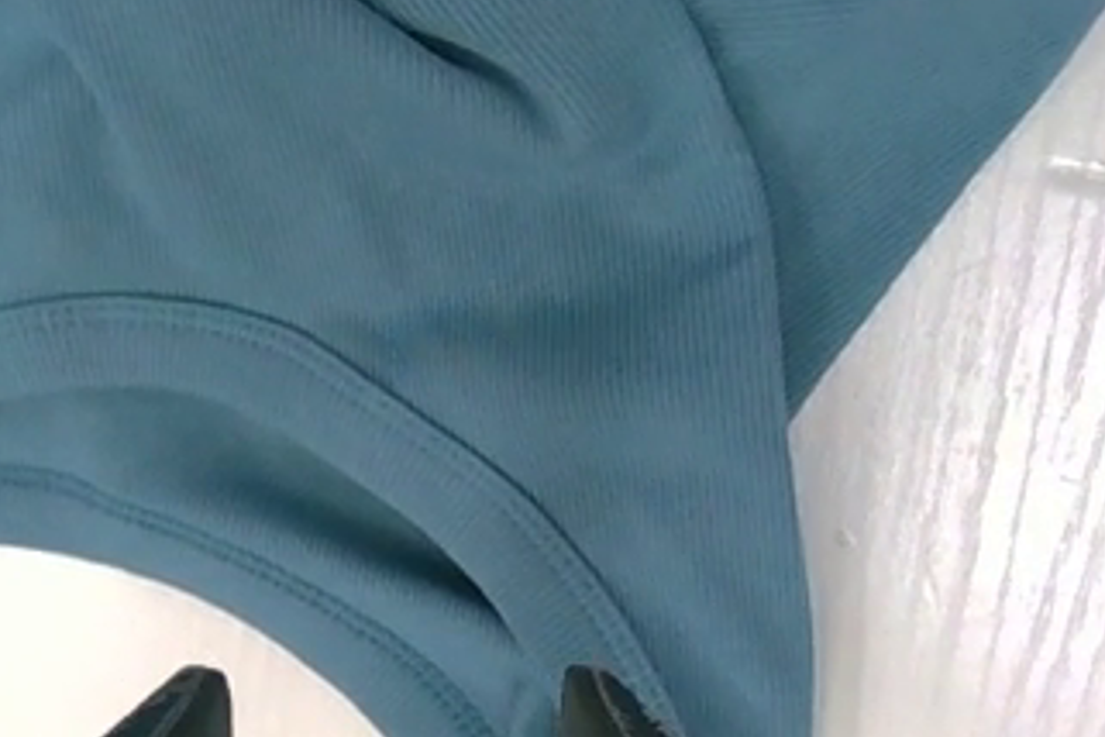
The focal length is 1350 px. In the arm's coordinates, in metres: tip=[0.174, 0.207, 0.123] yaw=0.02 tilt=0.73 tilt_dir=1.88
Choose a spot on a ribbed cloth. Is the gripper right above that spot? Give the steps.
Ribbed cloth: at (294, 142)
Where the gripper would land: (530, 527)
Error right in the picture ≈ -0.038 m
Error up in the picture ≈ 0.066 m
Picture right, in the arm's axes = (cos(yaw), sin(yaw)) = (cos(0.02), sin(0.02)) = (1.000, 0.020)
Picture up, in the arm's axes = (-sin(yaw), cos(yaw)) = (-0.020, 1.000)
Move = error right * picture right + error up * picture up = -0.038 * (1.000, 0.020) + 0.066 * (-0.020, 1.000) = (-0.039, 0.065) m
Target = tip + move = (0.174, 0.207) + (-0.039, 0.065) = (0.135, 0.272) m
Length of the move = sqrt((-0.039)^2 + 0.065^2) = 0.076 m
Lined up (within 0.02 m)? 0.076 >= 0.02, so no
